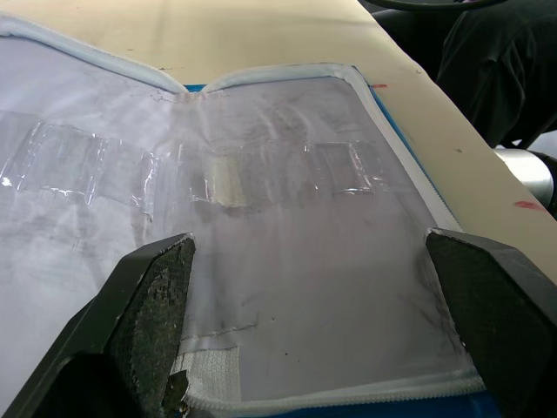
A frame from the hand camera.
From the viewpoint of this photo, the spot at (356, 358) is 8.1 cm away.
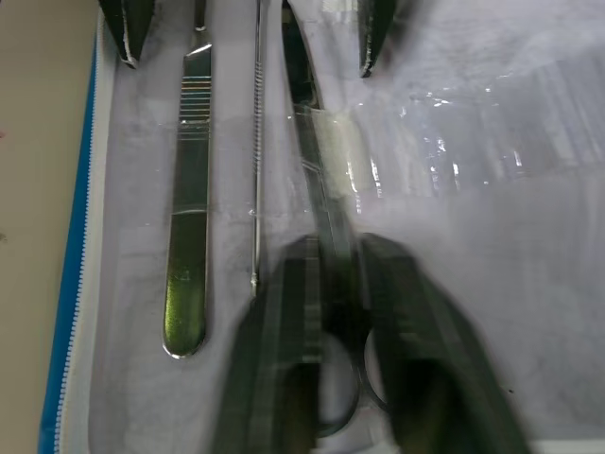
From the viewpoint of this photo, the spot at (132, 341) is 8.9 cm away.
